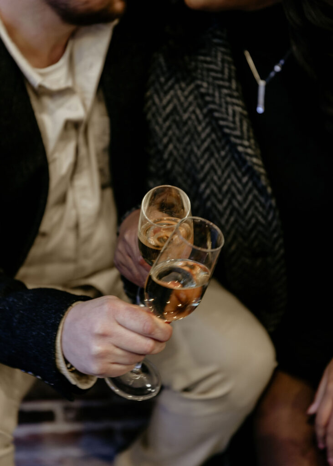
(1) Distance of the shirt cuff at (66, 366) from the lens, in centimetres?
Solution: 72.4 cm
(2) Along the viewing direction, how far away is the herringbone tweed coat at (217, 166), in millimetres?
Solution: 892 mm
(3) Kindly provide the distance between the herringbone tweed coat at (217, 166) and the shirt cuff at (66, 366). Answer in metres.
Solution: 0.324 m
